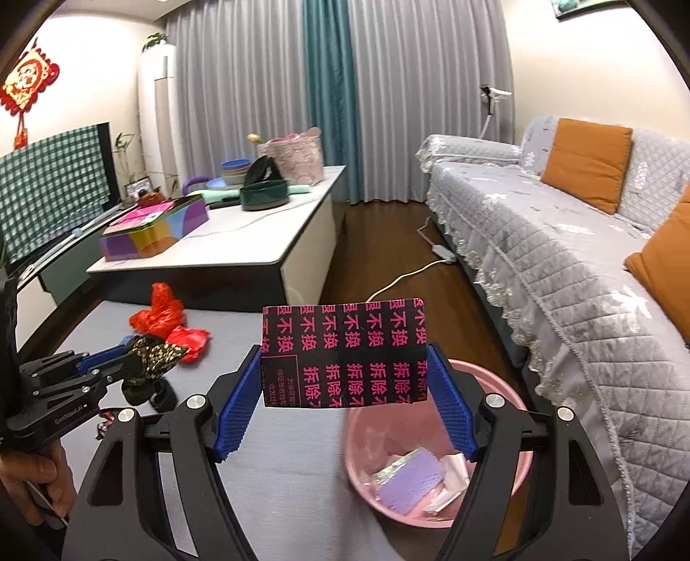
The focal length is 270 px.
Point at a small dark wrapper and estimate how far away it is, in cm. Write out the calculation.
Position in the image: (339, 355)
Opposite edges: (340, 304), (346, 407)
Size in the image = sqrt((346 - 340)**2 + (407 - 304)**2) = 103 px
Physical size ~ 4.7 cm
Distance = focal length * physical size / size in the image = 270 * 4.7 / 103 = 12.3 cm
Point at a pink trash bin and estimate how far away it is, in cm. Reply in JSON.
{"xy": [382, 431], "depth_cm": 40.7}
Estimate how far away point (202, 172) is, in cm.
206.9
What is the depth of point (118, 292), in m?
0.47
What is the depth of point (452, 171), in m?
1.12
